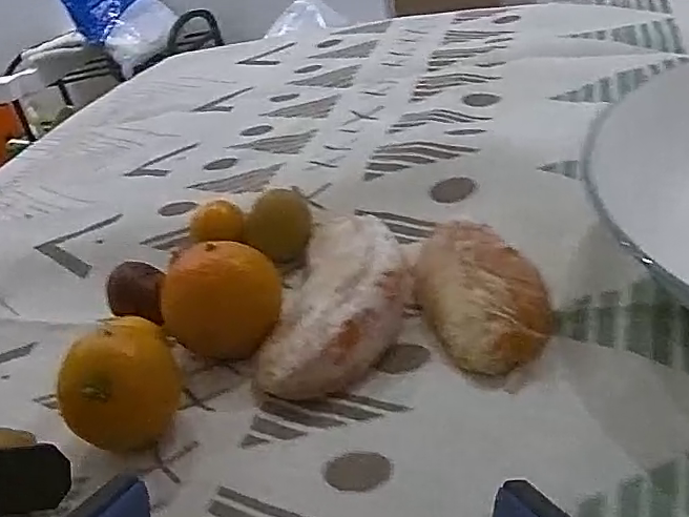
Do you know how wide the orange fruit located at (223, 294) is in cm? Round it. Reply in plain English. Roughly 4 cm.
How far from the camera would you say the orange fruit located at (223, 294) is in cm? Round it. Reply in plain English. Its depth is about 25 cm.
